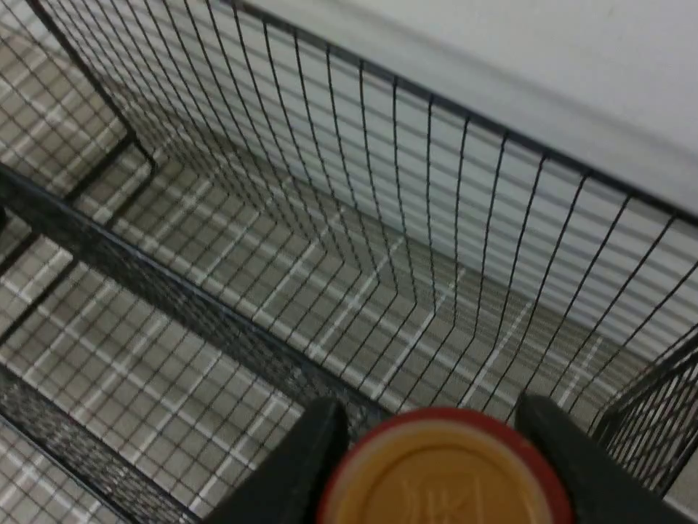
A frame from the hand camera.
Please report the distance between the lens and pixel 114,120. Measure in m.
Pixel 114,120 sits about 0.535m away.
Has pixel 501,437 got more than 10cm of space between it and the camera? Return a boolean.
false
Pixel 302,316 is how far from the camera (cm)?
43.3cm, roughly.
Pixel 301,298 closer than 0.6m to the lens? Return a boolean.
true
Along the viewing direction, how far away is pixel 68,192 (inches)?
Roughly 19.9in.
